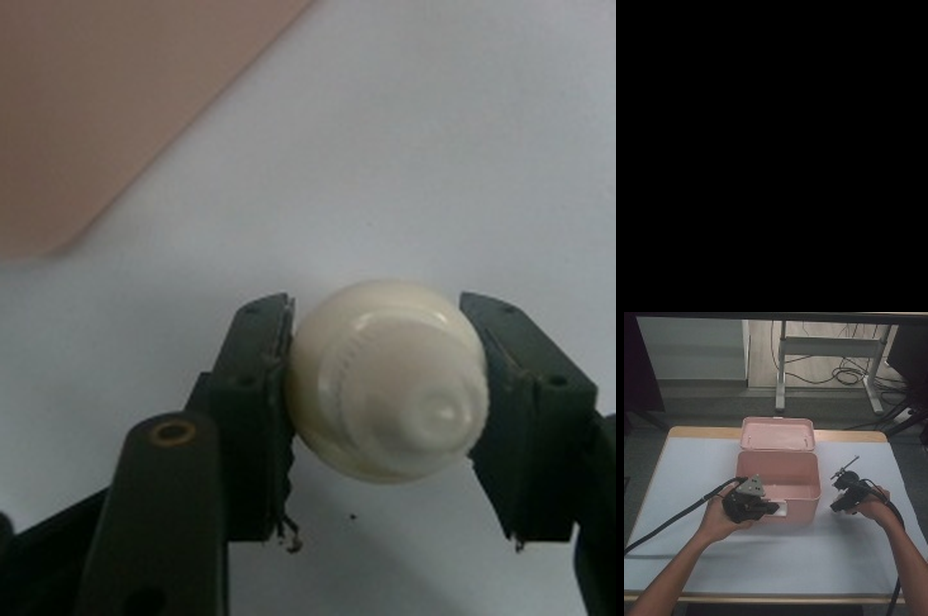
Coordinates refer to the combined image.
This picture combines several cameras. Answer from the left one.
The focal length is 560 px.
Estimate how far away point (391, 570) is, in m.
0.130
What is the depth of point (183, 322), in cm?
13.2
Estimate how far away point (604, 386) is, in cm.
13.2
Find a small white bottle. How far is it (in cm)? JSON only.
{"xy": [389, 378], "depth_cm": 7.5}
